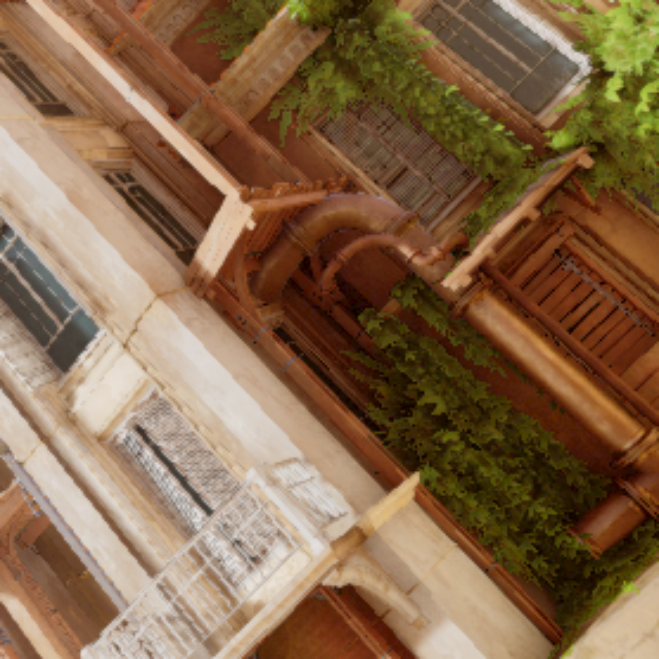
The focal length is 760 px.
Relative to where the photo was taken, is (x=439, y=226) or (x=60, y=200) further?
(x=439, y=226)

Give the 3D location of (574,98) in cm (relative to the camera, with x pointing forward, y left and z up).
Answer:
(1154, -347, 329)

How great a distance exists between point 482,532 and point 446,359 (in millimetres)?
2442

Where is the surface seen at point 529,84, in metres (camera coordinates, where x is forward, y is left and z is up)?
(12.20, -2.99, 3.71)

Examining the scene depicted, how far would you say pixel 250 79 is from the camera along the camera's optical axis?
40.7ft

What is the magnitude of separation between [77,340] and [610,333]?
759 centimetres

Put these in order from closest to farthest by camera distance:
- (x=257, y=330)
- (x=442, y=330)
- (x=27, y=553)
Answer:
(x=257, y=330) → (x=442, y=330) → (x=27, y=553)

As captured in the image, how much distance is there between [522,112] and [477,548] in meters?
6.49

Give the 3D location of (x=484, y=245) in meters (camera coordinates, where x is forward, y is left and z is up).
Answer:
(9.89, -1.91, 1.03)

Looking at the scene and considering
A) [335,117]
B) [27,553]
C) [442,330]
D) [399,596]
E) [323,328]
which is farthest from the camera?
[27,553]

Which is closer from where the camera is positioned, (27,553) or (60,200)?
(60,200)

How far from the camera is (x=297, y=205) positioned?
34.9 feet

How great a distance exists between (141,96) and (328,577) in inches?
272

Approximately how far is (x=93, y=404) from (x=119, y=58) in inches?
333

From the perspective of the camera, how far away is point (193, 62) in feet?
51.4

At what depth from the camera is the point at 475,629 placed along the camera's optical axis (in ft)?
27.1

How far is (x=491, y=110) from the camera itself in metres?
11.8

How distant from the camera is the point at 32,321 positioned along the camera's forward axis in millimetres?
11090

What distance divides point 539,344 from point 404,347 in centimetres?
180

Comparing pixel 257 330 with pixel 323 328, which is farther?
pixel 323 328

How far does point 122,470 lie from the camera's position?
10241 millimetres

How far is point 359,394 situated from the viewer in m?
11.4

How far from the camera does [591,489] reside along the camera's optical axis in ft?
33.0
